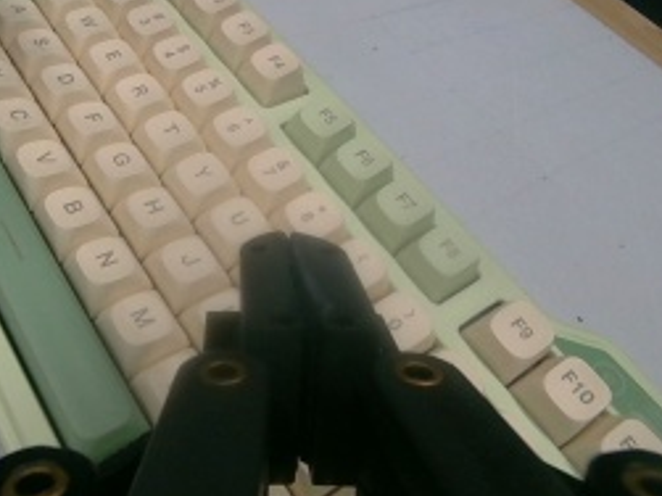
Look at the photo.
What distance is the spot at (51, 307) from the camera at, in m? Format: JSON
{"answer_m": 0.129}
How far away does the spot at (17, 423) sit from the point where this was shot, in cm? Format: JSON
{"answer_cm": 11.7}
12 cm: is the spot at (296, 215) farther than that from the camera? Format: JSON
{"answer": true}
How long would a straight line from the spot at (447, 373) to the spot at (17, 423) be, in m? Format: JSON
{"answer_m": 0.096}
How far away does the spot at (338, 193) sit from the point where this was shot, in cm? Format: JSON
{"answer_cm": 18.0}
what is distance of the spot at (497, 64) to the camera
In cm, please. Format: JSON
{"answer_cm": 31.4}
